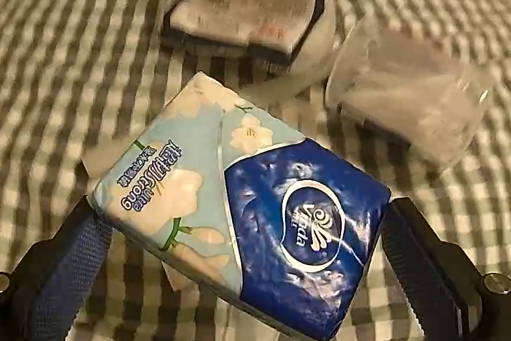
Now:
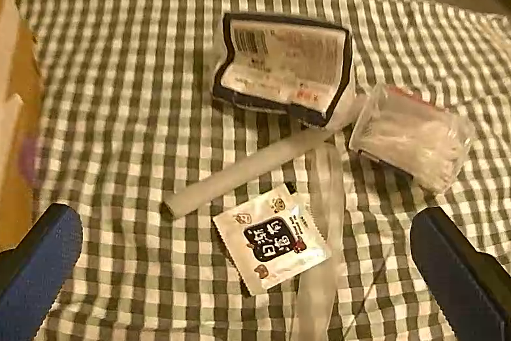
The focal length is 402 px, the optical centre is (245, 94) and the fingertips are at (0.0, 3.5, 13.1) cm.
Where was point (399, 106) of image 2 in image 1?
[394, 52]
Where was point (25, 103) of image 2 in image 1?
out of view
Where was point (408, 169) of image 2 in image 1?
[404, 134]
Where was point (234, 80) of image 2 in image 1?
[186, 17]
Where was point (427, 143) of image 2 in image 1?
[430, 99]
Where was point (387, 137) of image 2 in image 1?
[376, 91]
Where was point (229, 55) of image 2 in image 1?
out of view
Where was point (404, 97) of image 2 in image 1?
[400, 41]
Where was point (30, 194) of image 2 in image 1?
out of view
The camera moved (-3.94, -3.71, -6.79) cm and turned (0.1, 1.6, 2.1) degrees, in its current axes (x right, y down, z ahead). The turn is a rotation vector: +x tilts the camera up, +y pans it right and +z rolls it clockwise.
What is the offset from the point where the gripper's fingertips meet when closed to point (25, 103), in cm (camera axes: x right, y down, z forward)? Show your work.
In image 1: out of view, so can't triangulate
Depth by eye ≈ 27.9 cm
Right of the camera ≈ -17.1 cm
Down from the camera ≈ 0.7 cm
From the fingertips = (right, down, depth) − fingertips = (-17.1, 0.7, 27.9) − (0.0, 3.5, 13.1) = (-17.1, -2.8, 14.8) cm
Between the fingers? no
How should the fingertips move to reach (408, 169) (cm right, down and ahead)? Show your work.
In image 1: (404, 134)
Lens distortion: too large to triangulate
Depth by eye ≈ 27.3 cm
Right of the camera ≈ 12.0 cm
Down from the camera ≈ 5.5 cm
From the fingertips = (right, down, depth) − fingertips = (12.0, 5.5, 27.3) − (0.0, 3.5, 13.1) = (12.0, 2.0, 14.2) cm
Between the fingers? no
